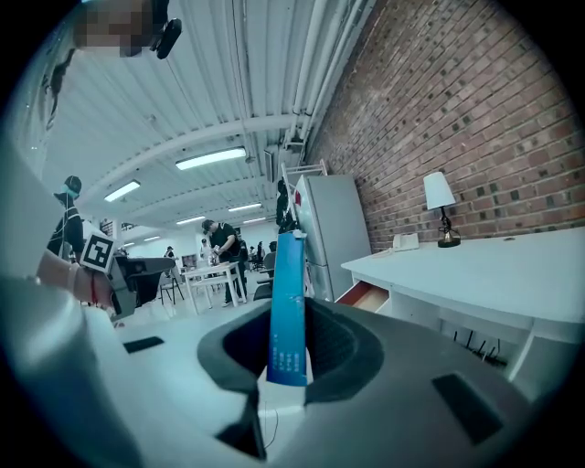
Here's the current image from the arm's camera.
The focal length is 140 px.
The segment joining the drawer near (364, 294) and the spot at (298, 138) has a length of 2314 mm.
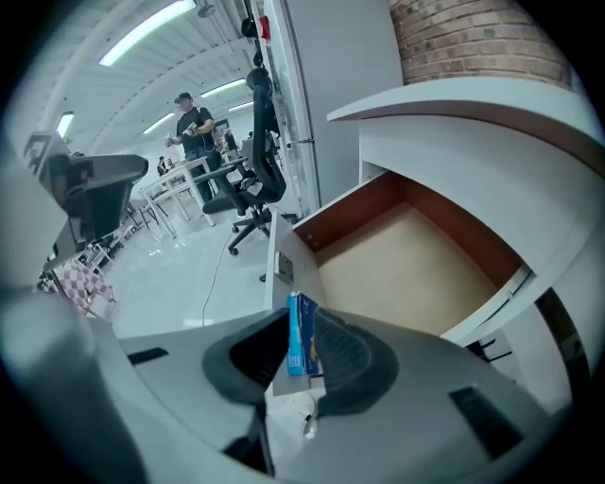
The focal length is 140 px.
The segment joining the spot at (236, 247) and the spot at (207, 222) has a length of 912 mm.
